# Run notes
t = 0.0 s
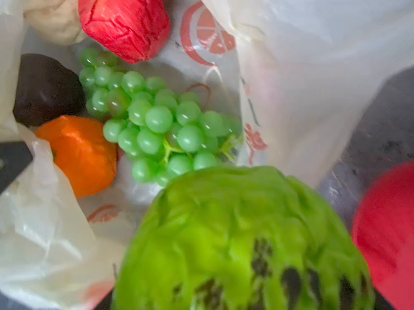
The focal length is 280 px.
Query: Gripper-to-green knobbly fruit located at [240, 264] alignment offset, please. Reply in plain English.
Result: Slide 1 mm left and 37 mm up.
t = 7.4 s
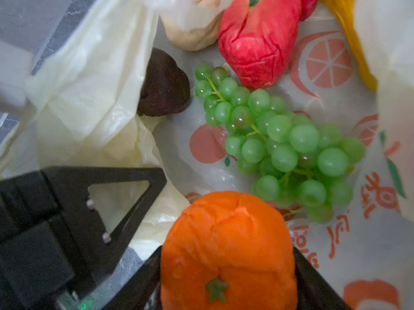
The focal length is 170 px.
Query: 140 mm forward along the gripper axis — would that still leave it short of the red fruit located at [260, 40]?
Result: Nope
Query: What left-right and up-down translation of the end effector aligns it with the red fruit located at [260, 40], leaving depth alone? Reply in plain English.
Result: Move 24 mm right and 100 mm up.
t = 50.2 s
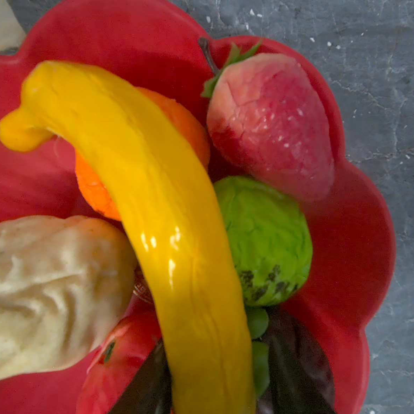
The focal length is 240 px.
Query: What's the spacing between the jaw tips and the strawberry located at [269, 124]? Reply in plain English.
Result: I estimate 85 mm.
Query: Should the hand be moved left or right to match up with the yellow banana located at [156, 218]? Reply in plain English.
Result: My answer: left.
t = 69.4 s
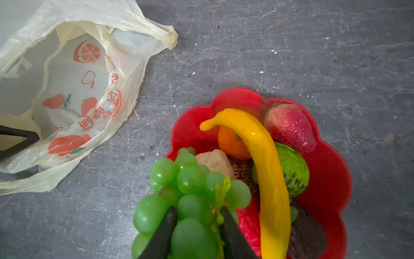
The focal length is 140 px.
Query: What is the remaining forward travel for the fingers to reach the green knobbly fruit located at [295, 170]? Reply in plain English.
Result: About 76 mm along the axis.
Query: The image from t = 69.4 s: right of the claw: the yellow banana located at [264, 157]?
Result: Yep
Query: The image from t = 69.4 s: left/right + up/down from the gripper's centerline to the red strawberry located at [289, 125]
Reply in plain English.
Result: That's 121 mm right and 7 mm up.
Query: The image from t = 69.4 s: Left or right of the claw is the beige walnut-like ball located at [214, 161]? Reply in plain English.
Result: I'm going with right.
